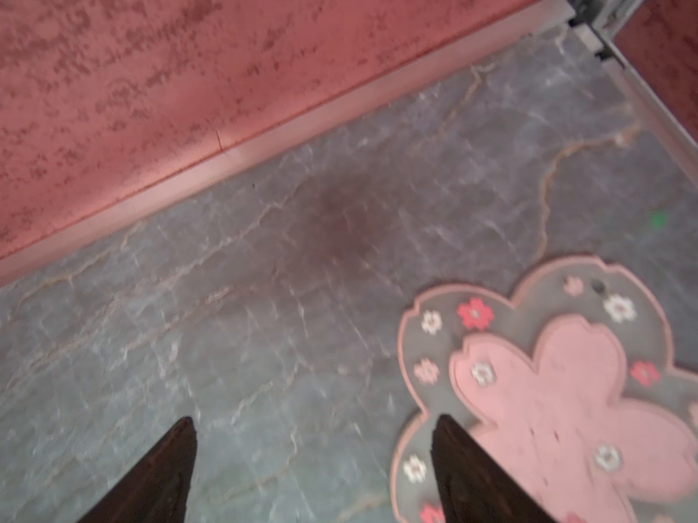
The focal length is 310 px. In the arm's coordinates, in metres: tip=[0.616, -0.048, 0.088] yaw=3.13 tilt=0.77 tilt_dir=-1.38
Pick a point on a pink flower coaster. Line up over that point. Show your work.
Pink flower coaster: at (617, 435)
Where the gripper would land: (330, 404)
Offset right in the image: about 0.127 m
Offset up in the image: about -0.011 m
Image right, in the arm's axes = (cos(yaw), sin(yaw)) = (cos(3.13), sin(3.13)) = (-1.000, 0.012)
Image up, in the arm's axes = (-sin(yaw), cos(yaw)) = (-0.012, -1.000)
Move = offset right * image right + offset up * image up = 0.127 * (-1.000, 0.012) + (-0.011) * (-0.012, -1.000) = (-0.127, 0.013) m
Target = tip + move = (0.616, -0.048) + (-0.127, 0.013) = (0.489, -0.035) m
Distance to move = sqrt((-0.127)^2 + 0.013^2) = 0.128 m
Lined up before the move (within 0.02 m)? 0.128 >= 0.02, so no
